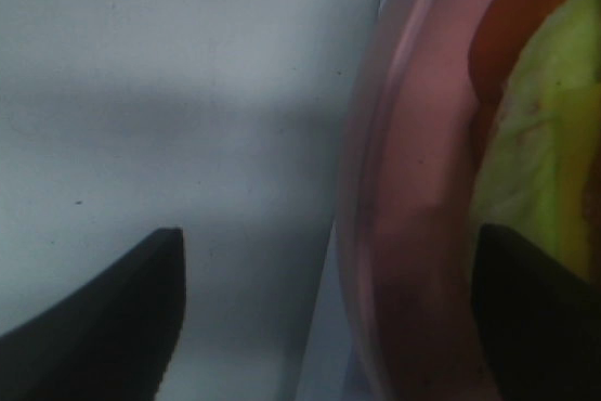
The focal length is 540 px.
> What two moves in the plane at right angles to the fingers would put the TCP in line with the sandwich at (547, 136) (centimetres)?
5.1 centimetres to the right, 2.4 centimetres up.
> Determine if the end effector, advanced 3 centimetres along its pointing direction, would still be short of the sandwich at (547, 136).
No.
